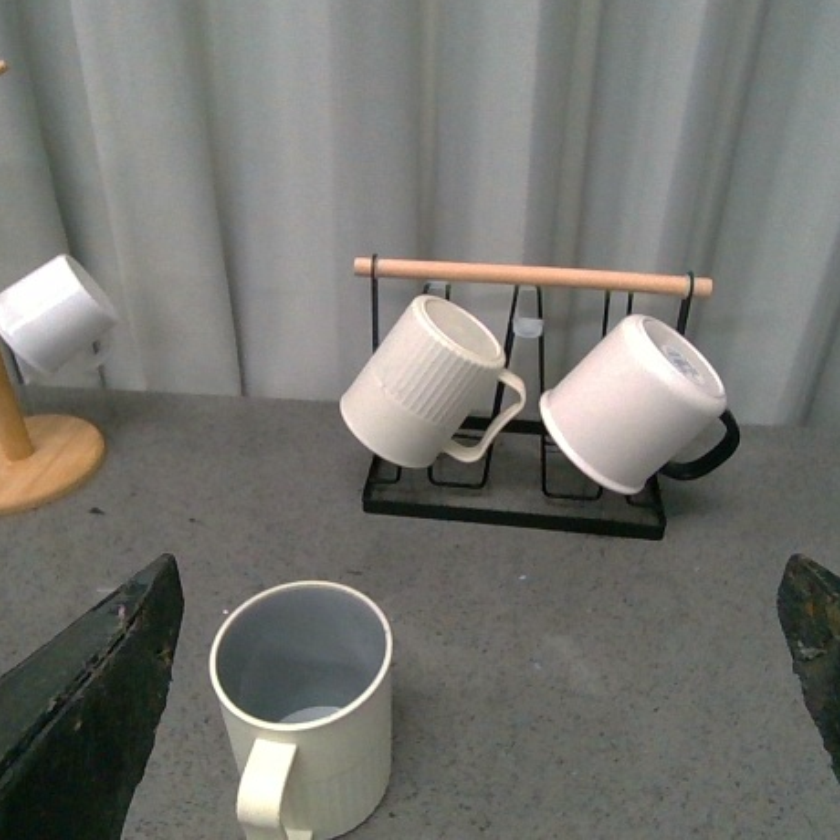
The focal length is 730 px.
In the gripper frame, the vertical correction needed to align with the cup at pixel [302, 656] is 9.2 in down.
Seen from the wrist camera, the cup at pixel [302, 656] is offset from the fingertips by 2.5 in to the left.
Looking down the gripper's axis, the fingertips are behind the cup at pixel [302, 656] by 7.5 in.
